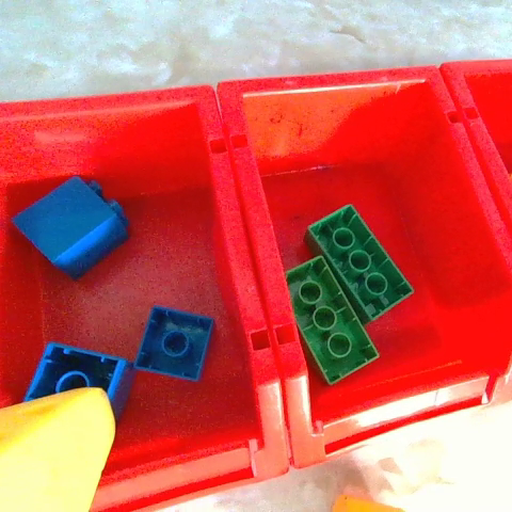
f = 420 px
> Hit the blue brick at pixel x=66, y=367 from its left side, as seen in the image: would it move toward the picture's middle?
yes
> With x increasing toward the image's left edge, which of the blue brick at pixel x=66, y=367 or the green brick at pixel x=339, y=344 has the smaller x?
the green brick
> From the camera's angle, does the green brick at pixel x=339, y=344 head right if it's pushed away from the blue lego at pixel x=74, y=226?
yes
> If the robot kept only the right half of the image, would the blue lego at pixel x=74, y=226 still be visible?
no
